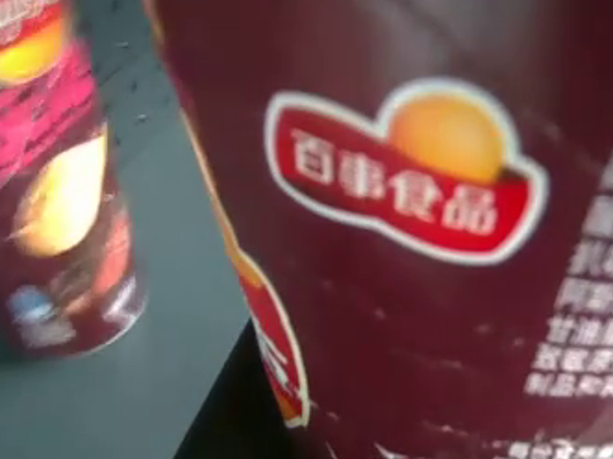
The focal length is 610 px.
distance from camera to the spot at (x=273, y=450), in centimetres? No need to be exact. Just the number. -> 8
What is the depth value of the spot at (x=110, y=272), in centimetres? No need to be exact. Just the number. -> 28
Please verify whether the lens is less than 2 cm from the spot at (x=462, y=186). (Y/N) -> N
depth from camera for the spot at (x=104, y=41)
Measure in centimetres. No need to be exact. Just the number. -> 37
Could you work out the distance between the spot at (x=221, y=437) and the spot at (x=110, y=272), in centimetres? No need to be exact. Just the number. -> 22
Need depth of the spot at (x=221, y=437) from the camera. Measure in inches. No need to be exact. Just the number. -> 3
